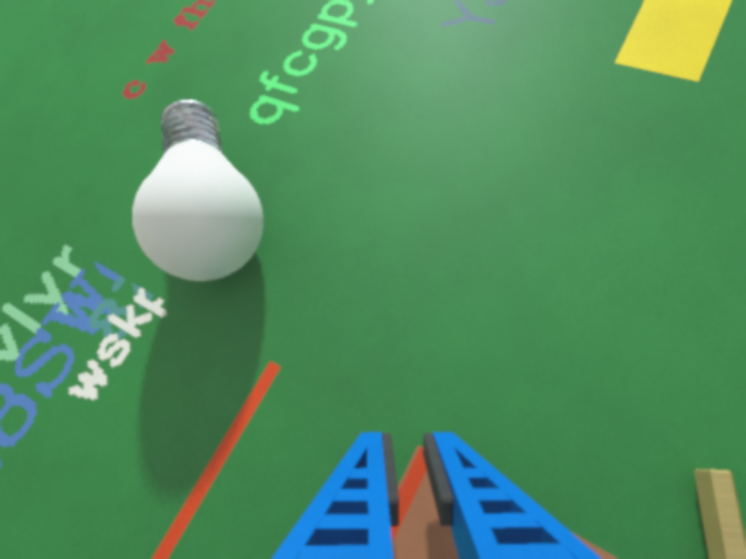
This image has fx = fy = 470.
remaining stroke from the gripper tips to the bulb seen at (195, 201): 17 mm
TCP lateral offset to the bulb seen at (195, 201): 50 mm to the left
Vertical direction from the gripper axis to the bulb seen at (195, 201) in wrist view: up
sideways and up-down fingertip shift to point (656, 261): 65 mm to the right, 39 mm up
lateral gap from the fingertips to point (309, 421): 23 mm to the left
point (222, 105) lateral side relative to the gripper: left
